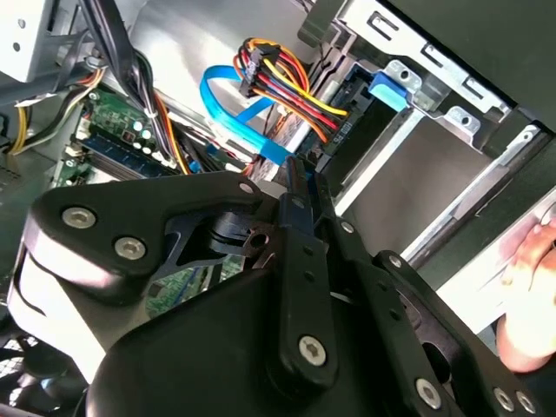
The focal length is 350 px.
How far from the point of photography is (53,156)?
33.0 centimetres

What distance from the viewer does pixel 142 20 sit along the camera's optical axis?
278 mm

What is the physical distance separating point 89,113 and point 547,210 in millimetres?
452

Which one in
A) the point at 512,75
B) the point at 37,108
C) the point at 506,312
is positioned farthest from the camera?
the point at 506,312

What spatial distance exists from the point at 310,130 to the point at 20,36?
0.127 metres

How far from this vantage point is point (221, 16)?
27.5 cm

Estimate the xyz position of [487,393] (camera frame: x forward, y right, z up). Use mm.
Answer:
(81, 50, -45)

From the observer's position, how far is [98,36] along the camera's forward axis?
0.192 metres

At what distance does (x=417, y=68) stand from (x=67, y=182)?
314mm

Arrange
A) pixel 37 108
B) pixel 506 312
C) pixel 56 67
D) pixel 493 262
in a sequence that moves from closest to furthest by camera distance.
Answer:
pixel 56 67, pixel 37 108, pixel 493 262, pixel 506 312

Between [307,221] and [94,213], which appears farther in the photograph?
[307,221]

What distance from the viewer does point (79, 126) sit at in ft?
0.977

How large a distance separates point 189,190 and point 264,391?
5.8 centimetres

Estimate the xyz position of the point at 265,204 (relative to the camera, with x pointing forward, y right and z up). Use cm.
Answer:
(12.1, -0.4, 0.0)

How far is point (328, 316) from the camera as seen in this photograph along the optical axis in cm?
7.6

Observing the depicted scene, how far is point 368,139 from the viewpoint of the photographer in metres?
0.164

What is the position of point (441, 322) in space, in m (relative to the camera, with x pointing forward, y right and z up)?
(0.101, 0.049, -0.035)

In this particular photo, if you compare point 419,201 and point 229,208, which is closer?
point 229,208

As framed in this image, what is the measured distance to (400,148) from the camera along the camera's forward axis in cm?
28.6

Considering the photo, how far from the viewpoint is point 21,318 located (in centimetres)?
8.0

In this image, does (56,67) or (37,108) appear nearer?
(56,67)

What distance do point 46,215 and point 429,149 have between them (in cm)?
23.5

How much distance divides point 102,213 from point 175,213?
0.71 inches
